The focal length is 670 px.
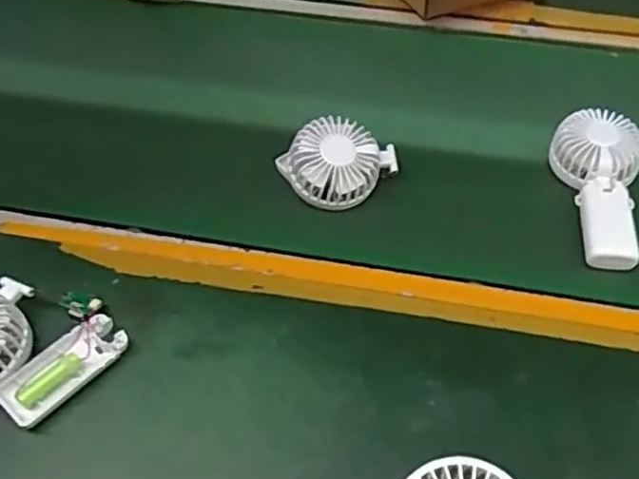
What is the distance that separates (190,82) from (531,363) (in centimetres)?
52.6

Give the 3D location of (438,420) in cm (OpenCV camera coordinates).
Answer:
(8.9, 13.5, 49.0)

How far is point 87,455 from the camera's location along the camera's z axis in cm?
50.7

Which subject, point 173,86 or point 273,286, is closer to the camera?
point 273,286

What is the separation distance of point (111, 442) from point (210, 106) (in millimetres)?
402

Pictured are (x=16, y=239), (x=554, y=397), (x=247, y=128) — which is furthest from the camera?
(x=247, y=128)

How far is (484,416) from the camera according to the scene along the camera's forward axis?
1.601 feet

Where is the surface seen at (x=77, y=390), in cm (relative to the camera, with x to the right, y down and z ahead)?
(-18.2, 11.4, 52.7)

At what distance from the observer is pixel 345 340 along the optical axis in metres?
0.536

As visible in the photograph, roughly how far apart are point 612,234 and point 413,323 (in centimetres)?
19.8

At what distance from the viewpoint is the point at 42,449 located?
0.511 metres

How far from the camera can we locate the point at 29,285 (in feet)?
1.867

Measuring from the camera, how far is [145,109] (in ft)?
2.554

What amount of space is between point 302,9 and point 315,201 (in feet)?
1.201

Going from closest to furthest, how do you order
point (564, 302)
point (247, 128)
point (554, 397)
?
point (554, 397), point (564, 302), point (247, 128)

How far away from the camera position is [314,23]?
0.864m

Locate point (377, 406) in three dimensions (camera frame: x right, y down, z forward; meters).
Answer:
(0.044, 0.125, 0.498)

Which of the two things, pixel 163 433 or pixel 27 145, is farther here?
pixel 27 145

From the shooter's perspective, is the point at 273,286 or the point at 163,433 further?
the point at 273,286

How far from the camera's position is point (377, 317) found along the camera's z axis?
1.809 feet

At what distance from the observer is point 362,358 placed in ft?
1.722

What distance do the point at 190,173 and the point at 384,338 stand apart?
31.6cm

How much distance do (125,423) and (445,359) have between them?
0.808 ft
